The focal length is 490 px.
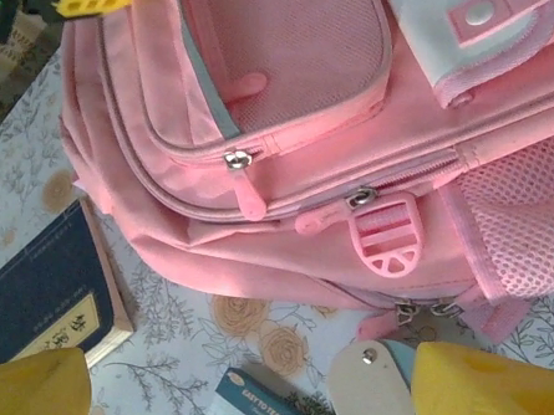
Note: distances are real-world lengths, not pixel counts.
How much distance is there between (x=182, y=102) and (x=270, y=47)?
2.26 inches

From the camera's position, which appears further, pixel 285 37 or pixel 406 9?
pixel 285 37

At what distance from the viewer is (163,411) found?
30.9 centimetres

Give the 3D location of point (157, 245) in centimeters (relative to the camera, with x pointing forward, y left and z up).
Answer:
(28.9, 7.2, -2.3)

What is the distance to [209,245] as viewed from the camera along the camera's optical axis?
27.3 centimetres

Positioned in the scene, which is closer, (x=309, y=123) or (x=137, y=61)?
(x=309, y=123)

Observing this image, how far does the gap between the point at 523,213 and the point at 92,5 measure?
10.13 inches

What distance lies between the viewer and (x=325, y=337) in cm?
28.0

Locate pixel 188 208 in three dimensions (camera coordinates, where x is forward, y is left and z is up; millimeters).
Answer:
(276, 51, 0)

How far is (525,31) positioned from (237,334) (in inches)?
8.76

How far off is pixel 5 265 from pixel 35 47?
28.1cm

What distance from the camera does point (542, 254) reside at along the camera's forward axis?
8.14 inches

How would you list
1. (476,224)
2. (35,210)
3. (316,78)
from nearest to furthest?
(476,224)
(316,78)
(35,210)

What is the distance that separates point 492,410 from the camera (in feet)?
0.23

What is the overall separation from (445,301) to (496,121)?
0.308 feet

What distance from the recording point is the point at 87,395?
0.309ft

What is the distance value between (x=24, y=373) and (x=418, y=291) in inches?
7.99

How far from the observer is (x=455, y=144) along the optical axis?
232mm

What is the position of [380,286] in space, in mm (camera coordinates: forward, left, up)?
(249, -51, -39)

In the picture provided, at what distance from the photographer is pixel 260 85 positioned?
10.16 inches

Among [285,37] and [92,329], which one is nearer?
[285,37]

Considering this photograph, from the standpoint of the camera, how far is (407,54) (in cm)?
23.9

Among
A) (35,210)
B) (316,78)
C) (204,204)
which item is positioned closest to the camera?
(316,78)
